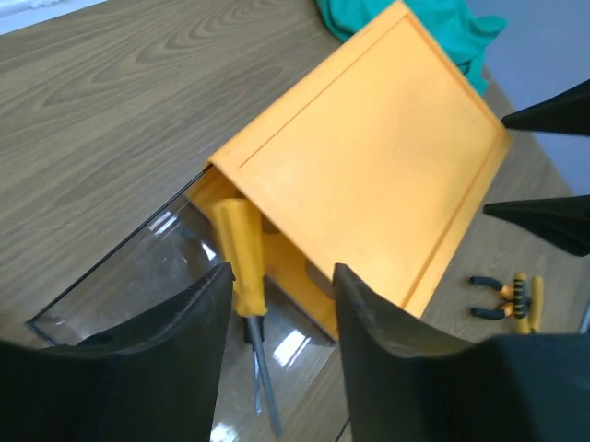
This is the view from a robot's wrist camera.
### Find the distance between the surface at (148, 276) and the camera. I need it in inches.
11.9 in

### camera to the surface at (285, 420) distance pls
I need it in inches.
12.8 in

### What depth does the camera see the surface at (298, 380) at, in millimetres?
339 mm

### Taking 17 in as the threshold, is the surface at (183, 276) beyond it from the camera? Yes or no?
No

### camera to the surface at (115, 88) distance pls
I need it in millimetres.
325 mm

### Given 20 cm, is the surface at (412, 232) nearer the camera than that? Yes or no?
No

